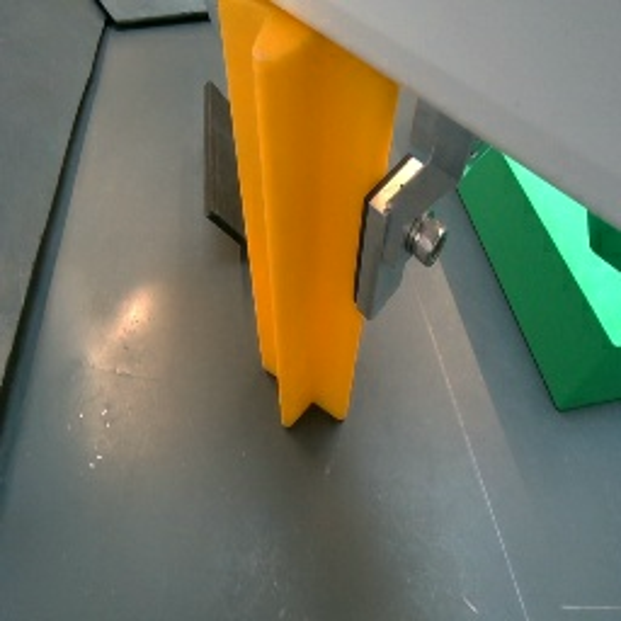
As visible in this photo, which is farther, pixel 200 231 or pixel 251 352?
pixel 200 231

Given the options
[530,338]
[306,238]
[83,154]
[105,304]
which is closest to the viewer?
[306,238]

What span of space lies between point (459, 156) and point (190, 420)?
6.57 inches

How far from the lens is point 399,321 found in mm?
237

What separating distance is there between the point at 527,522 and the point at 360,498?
8.1cm

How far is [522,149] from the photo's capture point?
6.4 centimetres

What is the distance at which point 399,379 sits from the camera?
218 millimetres

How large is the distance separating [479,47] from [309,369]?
0.481 ft

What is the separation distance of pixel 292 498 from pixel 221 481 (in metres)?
0.037

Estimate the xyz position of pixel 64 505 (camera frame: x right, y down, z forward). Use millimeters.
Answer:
(-119, 73, 187)

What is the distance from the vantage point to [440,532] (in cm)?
18.0

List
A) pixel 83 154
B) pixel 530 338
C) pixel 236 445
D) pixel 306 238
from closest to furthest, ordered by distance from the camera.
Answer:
pixel 306 238 < pixel 236 445 < pixel 530 338 < pixel 83 154

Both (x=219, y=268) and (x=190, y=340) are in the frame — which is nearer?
(x=190, y=340)

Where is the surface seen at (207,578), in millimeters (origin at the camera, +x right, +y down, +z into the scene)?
(-44, 92, 172)

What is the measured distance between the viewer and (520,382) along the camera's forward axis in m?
0.216

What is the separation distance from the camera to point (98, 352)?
0.228m

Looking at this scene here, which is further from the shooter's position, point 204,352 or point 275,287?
point 204,352

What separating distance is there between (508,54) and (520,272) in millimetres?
197

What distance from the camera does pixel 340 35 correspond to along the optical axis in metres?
0.077

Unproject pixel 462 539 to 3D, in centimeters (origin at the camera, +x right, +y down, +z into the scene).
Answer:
(7.5, 8.2, 17.8)

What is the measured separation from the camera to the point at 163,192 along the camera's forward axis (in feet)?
0.968

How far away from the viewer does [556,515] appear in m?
0.183

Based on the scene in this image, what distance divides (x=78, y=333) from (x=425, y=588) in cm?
22.2
